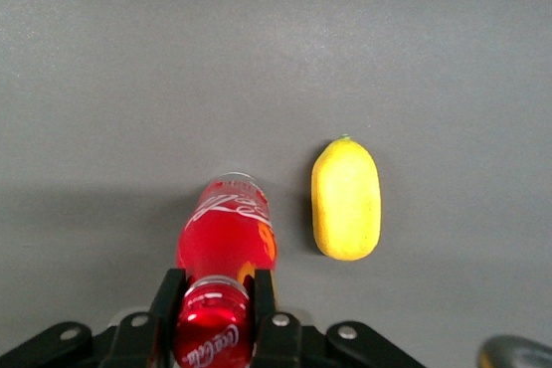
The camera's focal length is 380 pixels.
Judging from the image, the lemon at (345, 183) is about 9 centimeters long.
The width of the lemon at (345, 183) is 5 centimeters.
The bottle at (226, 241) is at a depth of 17 centimeters.
